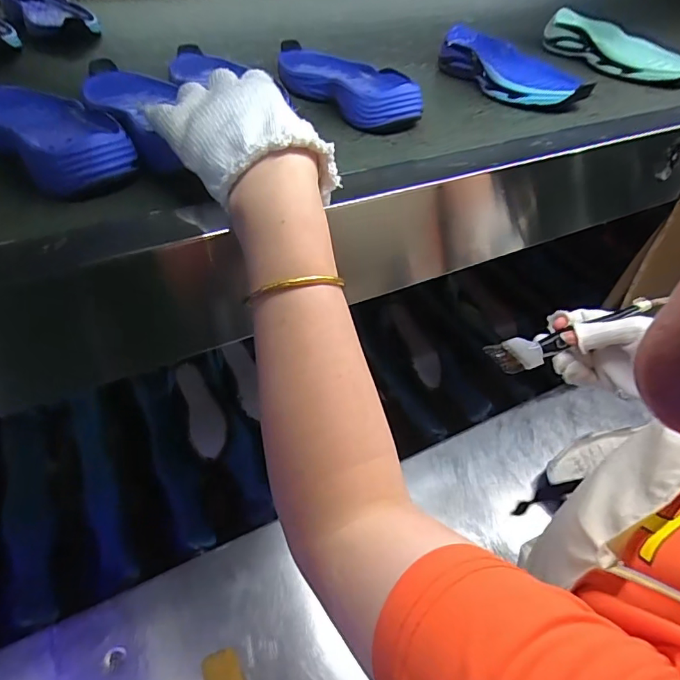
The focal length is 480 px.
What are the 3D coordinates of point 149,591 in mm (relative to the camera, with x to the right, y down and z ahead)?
(-211, 280, 533)

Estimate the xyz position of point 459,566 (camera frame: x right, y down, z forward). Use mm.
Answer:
(48, 90, 191)

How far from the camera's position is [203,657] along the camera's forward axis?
0.501 m

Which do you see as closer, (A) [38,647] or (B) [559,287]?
(A) [38,647]

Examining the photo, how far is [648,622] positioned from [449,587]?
2.67 inches

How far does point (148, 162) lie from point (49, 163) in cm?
6.3

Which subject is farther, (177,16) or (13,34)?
(177,16)

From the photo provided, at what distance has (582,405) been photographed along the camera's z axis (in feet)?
2.486

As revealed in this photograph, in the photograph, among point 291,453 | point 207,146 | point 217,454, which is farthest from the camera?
point 217,454

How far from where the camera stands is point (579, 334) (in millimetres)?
468

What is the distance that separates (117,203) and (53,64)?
0.367m

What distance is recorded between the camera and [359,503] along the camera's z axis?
9.36 inches

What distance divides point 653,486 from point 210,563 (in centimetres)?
48.6

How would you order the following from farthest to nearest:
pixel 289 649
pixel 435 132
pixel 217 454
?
pixel 217 454 > pixel 289 649 > pixel 435 132

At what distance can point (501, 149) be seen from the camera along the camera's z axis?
41.6cm

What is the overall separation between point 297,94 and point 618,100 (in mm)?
355

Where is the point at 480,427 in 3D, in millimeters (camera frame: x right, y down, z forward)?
(211, 131, 719)

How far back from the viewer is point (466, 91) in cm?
54.3

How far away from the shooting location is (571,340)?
47.6 cm

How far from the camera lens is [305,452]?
0.245 metres

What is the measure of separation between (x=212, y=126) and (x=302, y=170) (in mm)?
67

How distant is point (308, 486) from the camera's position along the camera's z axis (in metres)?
0.241

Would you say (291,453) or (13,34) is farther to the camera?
(13,34)
